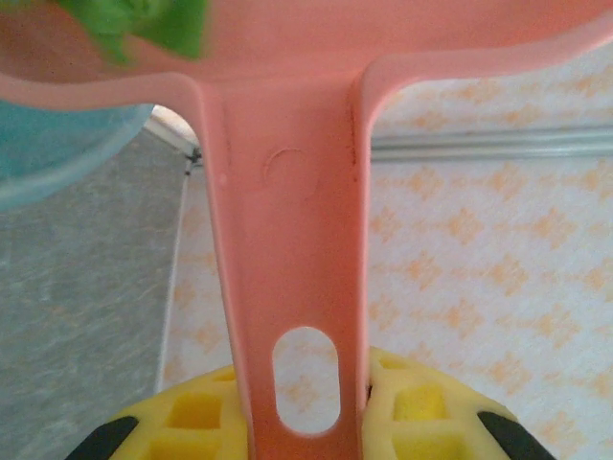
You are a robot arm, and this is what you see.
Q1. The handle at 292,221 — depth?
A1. 68 mm

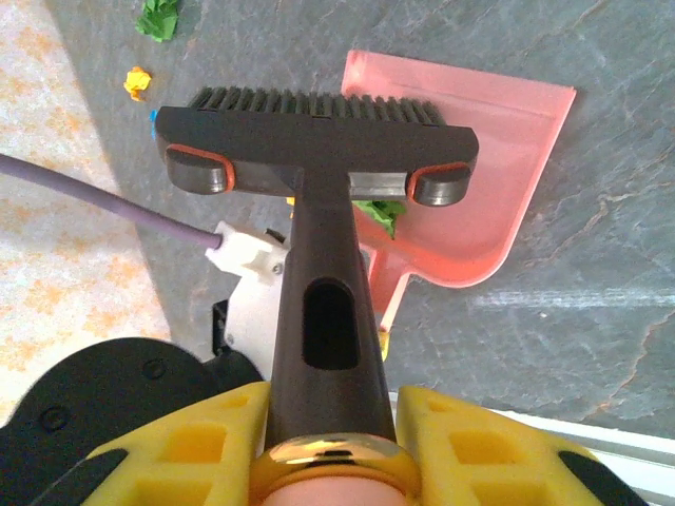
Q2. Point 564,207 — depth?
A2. 231 mm

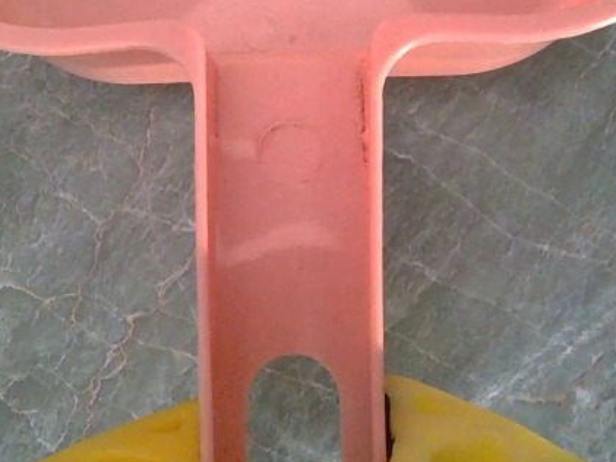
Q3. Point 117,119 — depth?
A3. 125 mm

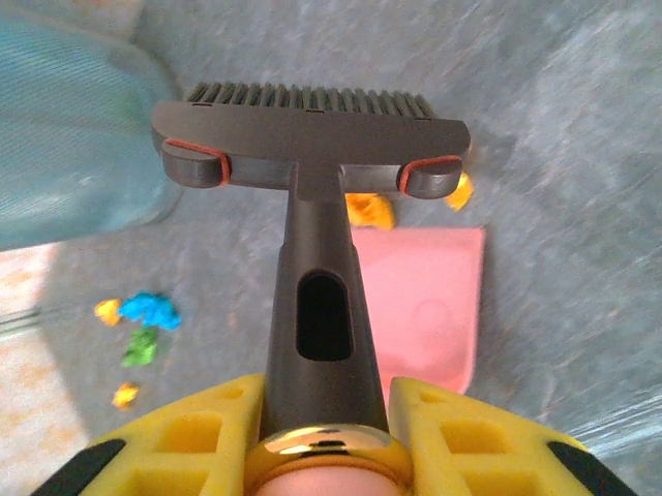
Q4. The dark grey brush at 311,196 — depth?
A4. 135 mm

